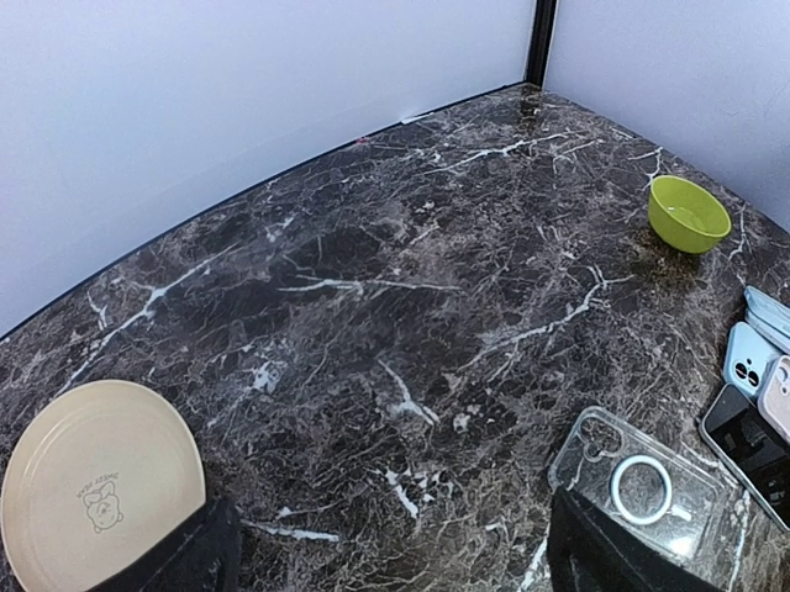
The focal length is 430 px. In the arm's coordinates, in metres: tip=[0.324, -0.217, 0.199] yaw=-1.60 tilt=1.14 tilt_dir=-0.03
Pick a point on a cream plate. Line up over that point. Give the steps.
Cream plate: pixel (105, 471)
Going straight down, the gripper lands at: (394, 575)
Gap right in the picture ≈ -0.227 m
Gap up in the picture ≈ 0.052 m
Picture right, in the arm's axes = (cos(yaw), sin(yaw)) = (cos(-1.60), sin(-1.60)) = (-0.029, -1.000)
Picture up, in the arm's axes = (-sin(yaw), cos(yaw)) = (1.000, -0.029)
Move = gap right * picture right + gap up * picture up = -0.227 * (-0.029, -1.000) + 0.052 * (1.000, -0.029) = (0.059, 0.225) m
Target = tip + move = (0.324, -0.217) + (0.059, 0.225) = (0.383, 0.008) m
Length of the move = sqrt(0.059^2 + 0.225^2) = 0.233 m
Lined up before moving (within 0.02 m)? 0.233 >= 0.02, so no
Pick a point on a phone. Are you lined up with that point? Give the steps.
Phone: pixel (733, 428)
Going straight down, the gripper lands at: (394, 575)
Gap right in the picture ≈ 0.297 m
Gap up in the picture ≈ 0.071 m
Picture right, in the arm's axes = (cos(yaw), sin(yaw)) = (cos(-1.60), sin(-1.60)) = (-0.029, -1.000)
Picture up, in the arm's axes = (-sin(yaw), cos(yaw)) = (1.000, -0.029)
Move = gap right * picture right + gap up * picture up = 0.297 * (-0.029, -1.000) + 0.071 * (1.000, -0.029) = (0.062, -0.299) m
Target = tip + move = (0.324, -0.217) + (0.062, -0.299) = (0.386, -0.516) m
Length of the move = sqrt(0.062^2 + (-0.299)^2) = 0.305 m
Lined up (within 0.02 m)? 0.305 >= 0.02, so no
